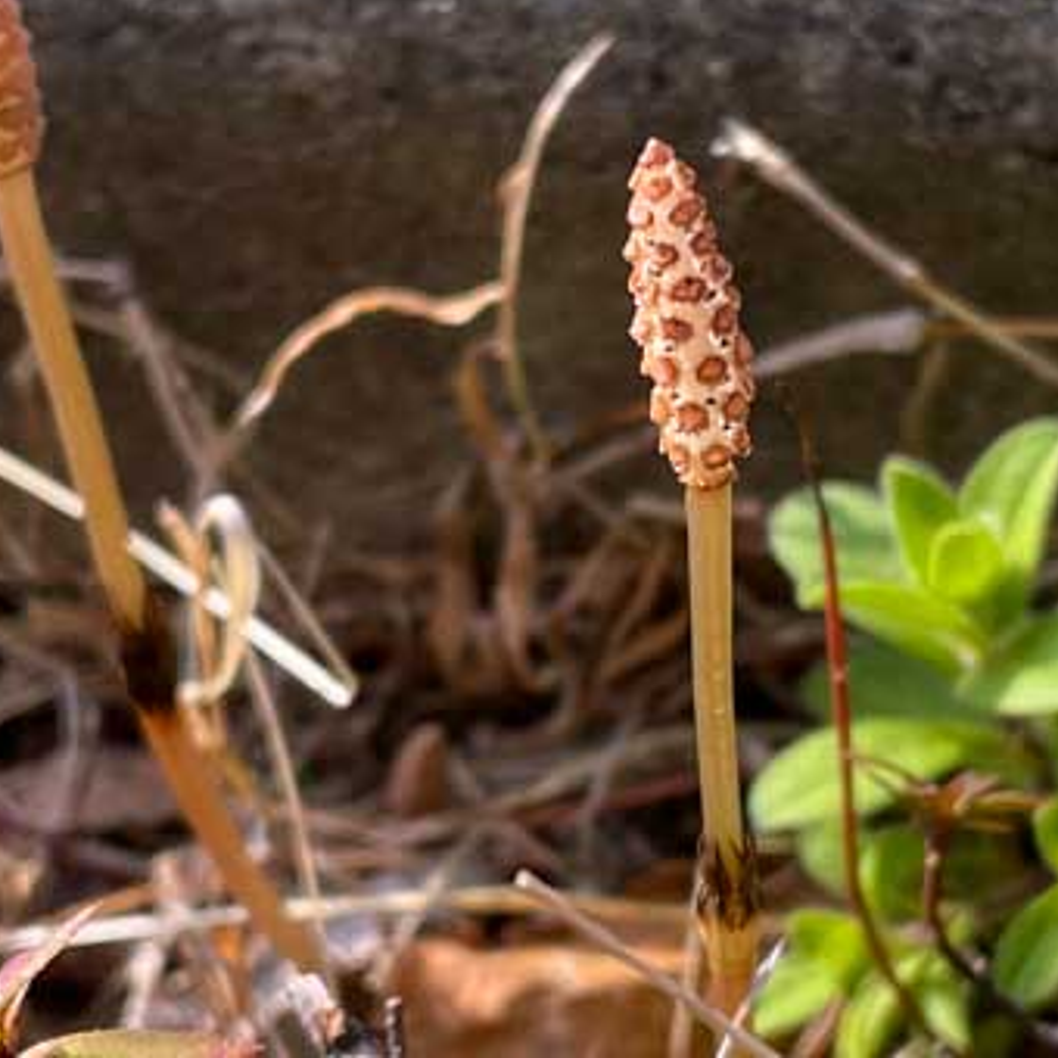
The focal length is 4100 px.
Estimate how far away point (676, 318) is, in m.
0.356
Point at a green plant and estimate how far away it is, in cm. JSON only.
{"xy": [963, 577], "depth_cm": 46.2}
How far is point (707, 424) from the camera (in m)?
0.363
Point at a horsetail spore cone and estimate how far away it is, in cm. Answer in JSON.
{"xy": [4, 166], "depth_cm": 40.8}
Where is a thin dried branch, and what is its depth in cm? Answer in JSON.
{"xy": [521, 228], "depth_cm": 49.2}
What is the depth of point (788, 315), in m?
0.505
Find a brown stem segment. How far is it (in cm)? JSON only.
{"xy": [844, 754], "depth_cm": 43.0}
